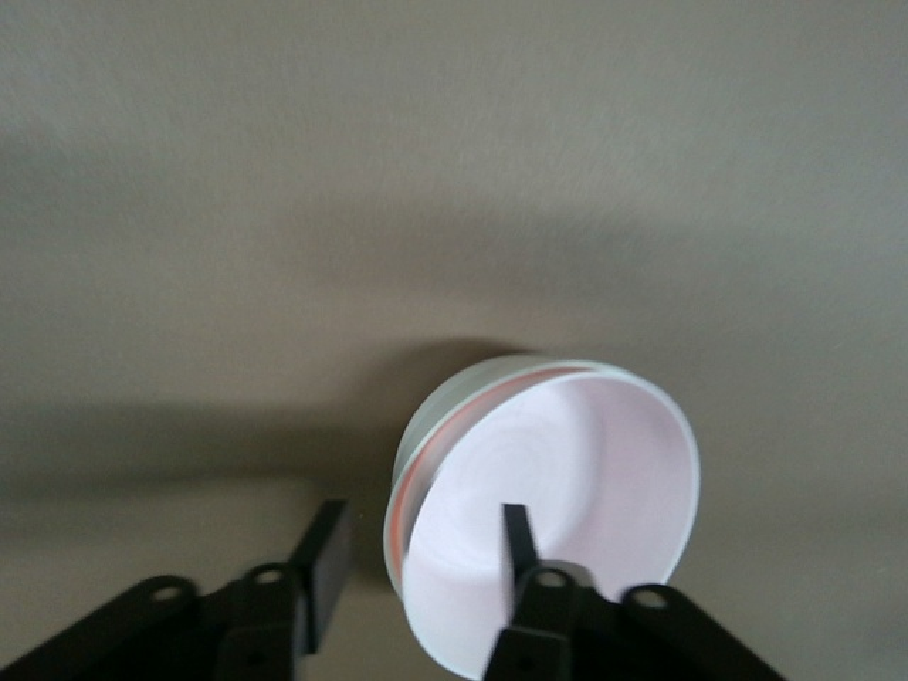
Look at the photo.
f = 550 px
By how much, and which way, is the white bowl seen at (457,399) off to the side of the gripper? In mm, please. 10 mm to the right
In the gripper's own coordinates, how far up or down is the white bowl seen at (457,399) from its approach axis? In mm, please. 44 mm up
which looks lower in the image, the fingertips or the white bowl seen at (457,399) the fingertips
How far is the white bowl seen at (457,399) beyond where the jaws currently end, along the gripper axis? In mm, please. 18 mm
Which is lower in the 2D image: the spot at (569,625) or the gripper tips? the spot at (569,625)
